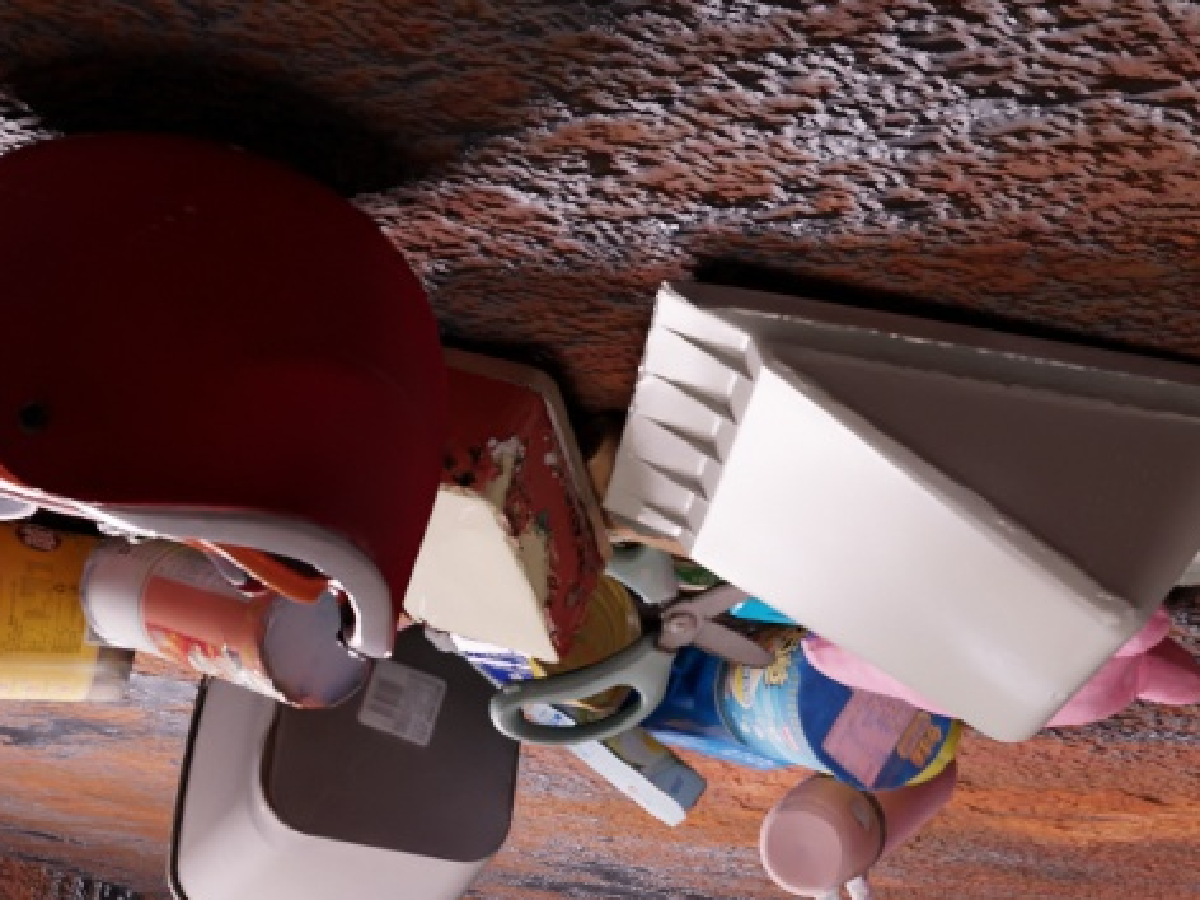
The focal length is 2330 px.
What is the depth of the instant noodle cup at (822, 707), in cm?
124.6
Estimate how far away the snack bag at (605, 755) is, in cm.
133.9
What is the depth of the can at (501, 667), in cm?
122.5
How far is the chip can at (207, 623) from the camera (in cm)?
123.6
